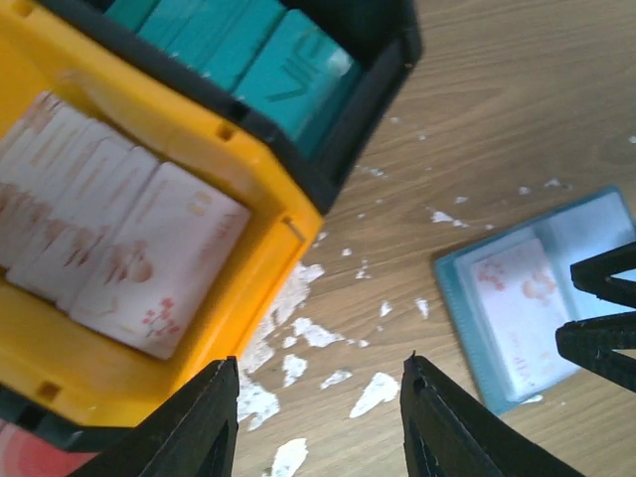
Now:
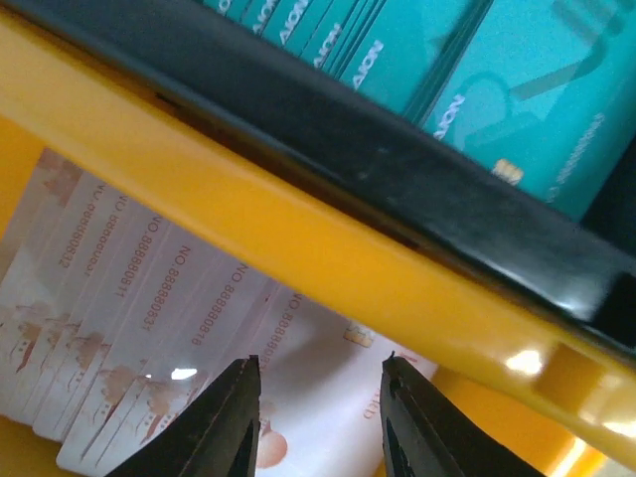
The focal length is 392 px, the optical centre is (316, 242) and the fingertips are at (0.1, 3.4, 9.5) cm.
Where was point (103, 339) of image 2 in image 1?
[49, 205]
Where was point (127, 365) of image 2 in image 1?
[62, 218]
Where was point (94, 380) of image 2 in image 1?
[40, 226]
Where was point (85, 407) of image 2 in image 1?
[31, 243]
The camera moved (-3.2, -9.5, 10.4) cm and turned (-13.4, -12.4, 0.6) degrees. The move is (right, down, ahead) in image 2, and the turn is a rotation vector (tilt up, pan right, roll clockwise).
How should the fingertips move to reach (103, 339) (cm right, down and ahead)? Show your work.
Same point in image 1: (49, 205)
Lens distortion: small
Without the rotation = (49, 205) rotated by (13.4, 12.4, -0.6) degrees = (149, 120)
Shift in y = 120 - 339 = -219 px
Pixels from centre = 120 - 242 = -122 px
Depth = (focal length * move down - pixels from centre * move ahead) / shift = (392 * (-9.5) - (-122) * 10.4) / (-219) = (-3724 - (-1268.8)) / (-219) = -2455.2 / (-219) = 11.2 cm
Right of the camera = (x - centre x) * depth / focal length = (103 - 316) * 11.2 / 392 = -6.1 cm
Down from the camera = (y - centre y) * depth / focal length = (339 - 242) * 11.2 / 392 = 2.8 cm
Offset = (right, down, depth) - fingertips = (-6.1, 2.8, 11.2) - (0.1, 3.4, 9.5) = (-6.2, -0.6, 1.7) cm
Would closing now pinch that exact spot? no
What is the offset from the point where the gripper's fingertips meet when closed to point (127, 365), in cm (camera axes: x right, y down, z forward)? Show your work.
Same point in image 1: (62, 218)
Lens distortion: small
Without the rotation = (62, 218) rotated by (13.4, 12.4, -0.6) degrees = (161, 132)
Shift in y = 132 - 365 = -233 px
Pixels from centre = 132 - 242 = -110 px
Depth = (focal length * move down - pixels from centre * move ahead) / shift = (392 * (-9.5) - (-110) * 10.4) / (-233) = (-3724 - (-1144)) / (-233) = -2580 / (-233) = 11.1 cm
Right of the camera = (x - centre x) * depth / focal length = (127 - 316) * 11.1 / 392 = -5.4 cm
Down from the camera = (y - centre y) * depth / focal length = (365 - 242) * 11.1 / 392 = 3.5 cm
Offset = (right, down, depth) - fingertips = (-5.4, 3.5, 11.1) - (0.1, 3.4, 9.5) = (-5.5, 0.1, 1.6) cm
Would closing now pinch that exact spot? no
